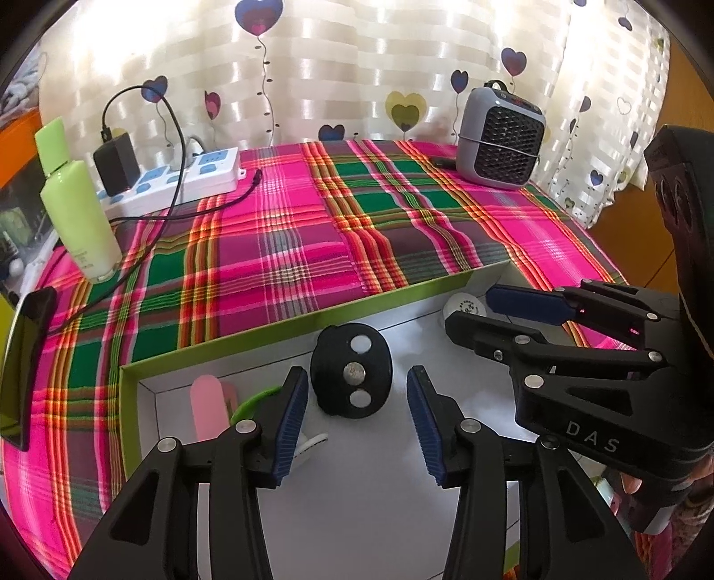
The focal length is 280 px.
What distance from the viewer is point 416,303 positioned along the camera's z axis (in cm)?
15.4

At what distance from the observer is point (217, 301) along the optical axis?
166 millimetres

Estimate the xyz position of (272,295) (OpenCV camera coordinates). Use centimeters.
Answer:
(-5.5, -0.6, 17.3)

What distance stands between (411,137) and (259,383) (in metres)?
0.453

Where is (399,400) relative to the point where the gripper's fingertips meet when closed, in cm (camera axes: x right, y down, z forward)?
(2.3, 1.6, 0.7)

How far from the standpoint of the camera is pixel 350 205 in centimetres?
24.5

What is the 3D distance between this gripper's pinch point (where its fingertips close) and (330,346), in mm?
19

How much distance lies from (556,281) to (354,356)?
21.4 cm

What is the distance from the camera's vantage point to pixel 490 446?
0.063m

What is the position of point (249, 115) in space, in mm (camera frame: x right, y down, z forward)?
(-154, -269, 304)

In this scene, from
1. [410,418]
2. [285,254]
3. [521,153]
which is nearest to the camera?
[410,418]

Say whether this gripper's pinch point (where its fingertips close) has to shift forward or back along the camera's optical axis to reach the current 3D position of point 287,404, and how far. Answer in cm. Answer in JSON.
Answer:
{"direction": "back", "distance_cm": 4.2}

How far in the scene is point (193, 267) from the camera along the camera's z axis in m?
0.181

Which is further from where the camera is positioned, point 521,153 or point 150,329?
point 521,153

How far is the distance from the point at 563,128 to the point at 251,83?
63.7cm

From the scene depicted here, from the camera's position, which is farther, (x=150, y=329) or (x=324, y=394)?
(x=150, y=329)

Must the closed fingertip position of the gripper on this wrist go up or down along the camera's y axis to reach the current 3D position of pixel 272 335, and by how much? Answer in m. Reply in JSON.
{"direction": "up", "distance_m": 0.020}

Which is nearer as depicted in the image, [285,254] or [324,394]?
[324,394]

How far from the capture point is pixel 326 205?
241 millimetres

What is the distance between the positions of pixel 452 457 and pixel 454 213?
0.804ft

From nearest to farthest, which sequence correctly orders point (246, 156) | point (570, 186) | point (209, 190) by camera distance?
point (209, 190), point (246, 156), point (570, 186)

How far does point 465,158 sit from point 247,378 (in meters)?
0.323

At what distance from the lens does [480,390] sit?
0.144 m

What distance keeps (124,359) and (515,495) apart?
0.825 ft

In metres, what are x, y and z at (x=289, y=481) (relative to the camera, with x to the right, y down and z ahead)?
(-0.032, 0.084, 0.108)

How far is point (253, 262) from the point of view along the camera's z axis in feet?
0.620

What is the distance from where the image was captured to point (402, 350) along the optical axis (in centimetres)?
15.6
